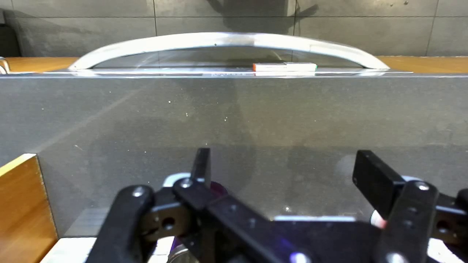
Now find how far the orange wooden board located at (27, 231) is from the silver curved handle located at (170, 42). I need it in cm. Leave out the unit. 37.2
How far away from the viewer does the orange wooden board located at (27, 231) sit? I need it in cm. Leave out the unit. 40.8
